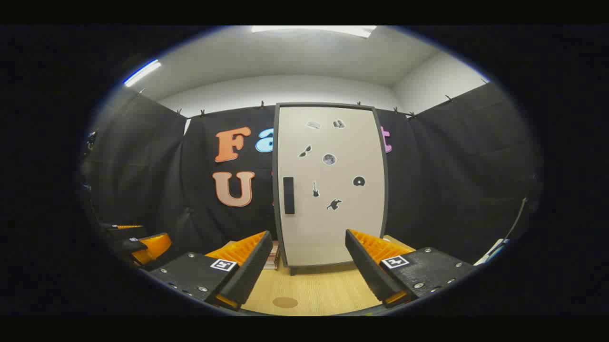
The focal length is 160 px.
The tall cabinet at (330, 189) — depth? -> approximately 53.1 centimeters
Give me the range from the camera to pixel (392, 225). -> approximately 108.5 centimeters
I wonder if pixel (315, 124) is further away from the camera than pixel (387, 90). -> no
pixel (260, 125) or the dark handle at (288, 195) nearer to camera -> the dark handle at (288, 195)
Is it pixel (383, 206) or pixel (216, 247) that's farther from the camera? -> pixel (216, 247)
